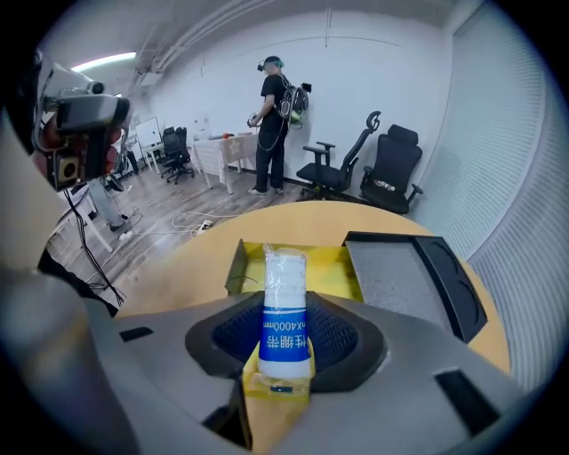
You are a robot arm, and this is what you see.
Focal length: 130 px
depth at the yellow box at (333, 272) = 223 mm
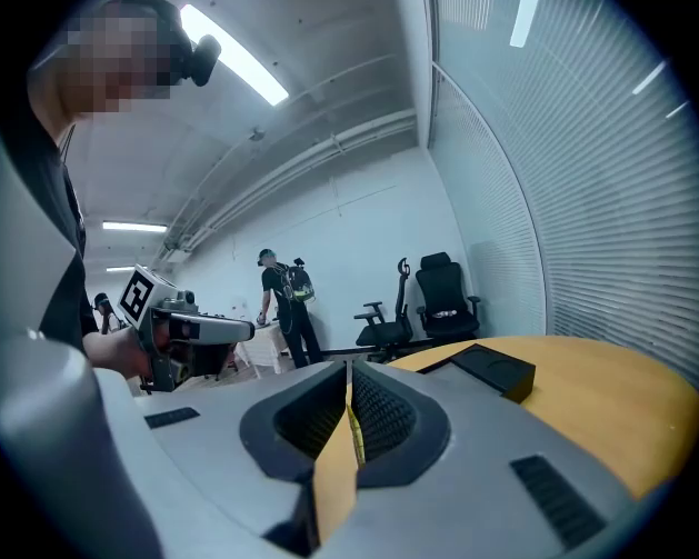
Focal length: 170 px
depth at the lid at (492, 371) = 287 mm
